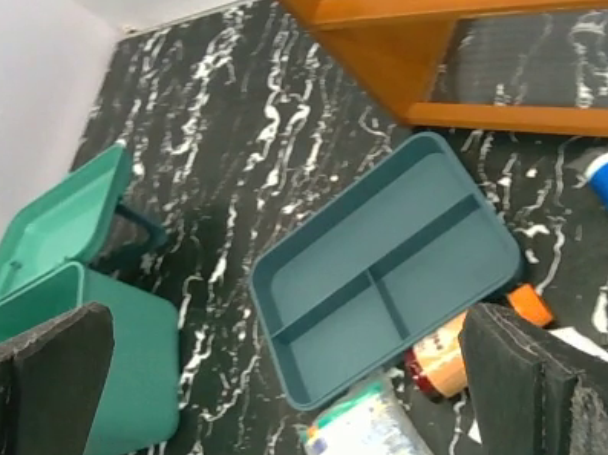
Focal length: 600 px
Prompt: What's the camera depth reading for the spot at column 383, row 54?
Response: 48.5 centimetres

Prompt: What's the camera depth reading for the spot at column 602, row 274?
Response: 39.5 centimetres

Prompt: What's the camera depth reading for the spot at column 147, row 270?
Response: 69.4 centimetres

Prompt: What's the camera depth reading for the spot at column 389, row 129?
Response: 55.5 centimetres

